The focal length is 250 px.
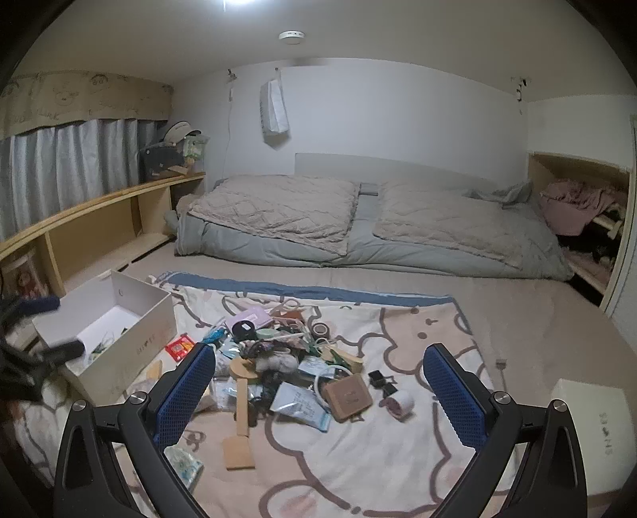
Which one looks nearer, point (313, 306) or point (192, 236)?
point (313, 306)

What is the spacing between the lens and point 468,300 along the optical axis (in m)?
0.687

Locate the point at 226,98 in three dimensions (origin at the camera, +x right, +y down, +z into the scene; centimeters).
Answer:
(-52.9, -98.8, 104.8)

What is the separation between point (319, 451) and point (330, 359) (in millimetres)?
188

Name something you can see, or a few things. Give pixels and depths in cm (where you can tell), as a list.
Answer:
- brown square box (346,397): 36.0 cm
- white lidded box (593,418)
- tape roll (398,403): 33.2 cm

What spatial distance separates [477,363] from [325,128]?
1.193 meters

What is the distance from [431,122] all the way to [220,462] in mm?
1490

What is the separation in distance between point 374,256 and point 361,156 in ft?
1.892

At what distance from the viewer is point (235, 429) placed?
1.027 ft

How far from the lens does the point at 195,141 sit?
1040 mm

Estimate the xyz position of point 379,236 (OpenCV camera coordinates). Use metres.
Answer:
(0.226, -0.146, 0.921)

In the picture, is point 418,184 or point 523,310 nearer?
point 523,310

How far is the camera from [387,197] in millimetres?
1016

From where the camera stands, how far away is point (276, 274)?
0.846m

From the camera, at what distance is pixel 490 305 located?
25.51 inches

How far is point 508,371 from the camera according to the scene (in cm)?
40.0

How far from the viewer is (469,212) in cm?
91.4
